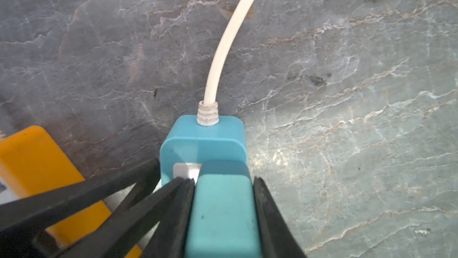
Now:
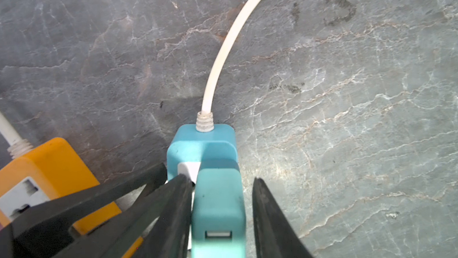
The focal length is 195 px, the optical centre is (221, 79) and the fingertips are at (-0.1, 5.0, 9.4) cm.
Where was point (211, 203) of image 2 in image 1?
[213, 230]
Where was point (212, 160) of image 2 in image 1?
[216, 161]
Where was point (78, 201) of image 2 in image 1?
[46, 206]
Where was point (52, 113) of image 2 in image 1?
[28, 97]
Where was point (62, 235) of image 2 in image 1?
[24, 247]
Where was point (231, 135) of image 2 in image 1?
[240, 131]
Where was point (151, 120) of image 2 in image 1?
[143, 110]
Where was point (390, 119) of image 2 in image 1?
[434, 122]
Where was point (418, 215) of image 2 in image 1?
[453, 234]
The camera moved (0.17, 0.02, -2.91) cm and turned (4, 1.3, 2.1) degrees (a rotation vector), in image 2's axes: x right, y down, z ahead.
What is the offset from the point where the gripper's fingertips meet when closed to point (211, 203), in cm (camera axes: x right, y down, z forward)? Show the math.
Same point in image 1: (213, 230)
Lens distortion: small
Without the rotation = (213, 230) rotated by (-4, -1.3, -2.1) degrees = (214, 254)
Parallax in y = 254 - 203 = 51 px
Pixels from centre = 254 - 79 = 175 px
Depth = (focal length * move down - pixels from centre * move ahead) / parallax = (195 * 0.02 - 175 * (-2.91)) / 51 = (3.9 - (-509.25)) / 51 = 513.15 / 51 = 10.1 cm
Right of the camera ≈ -0.5 cm
Down from the camera ≈ 6.0 cm
Offset = (right, down, depth) - fingertips = (-0.5, 6.0, 10.1) - (-0.1, 5.0, 9.4) = (-0.4, 1.0, 0.7) cm
Would closing now pinch that exact spot? maybe
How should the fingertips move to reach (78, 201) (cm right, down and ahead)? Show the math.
Same point in image 1: (46, 206)
Lens distortion: small
Without the rotation = (46, 206) rotated by (-4, -1.3, -2.1) degrees = (34, 236)
Parallax in x = 34 - 78 = -44 px
Pixels from centre = 34 - 221 = -187 px
Depth = (focal length * move right - pixels from centre * move ahead) / parallax = (195 * 0.17 - (-187) * (-2.91)) / (-44) = (33.15 - 544.17) / (-44) = -511.02 / (-44) = 11.6 cm
Right of the camera ≈ -8.5 cm
Down from the camera ≈ 6.8 cm
Offset = (right, down, depth) - fingertips = (-8.5, 6.8, 11.6) - (-0.1, 5.0, 9.4) = (-8.4, 1.8, 2.2) cm
Would closing now pinch that exact spot? no
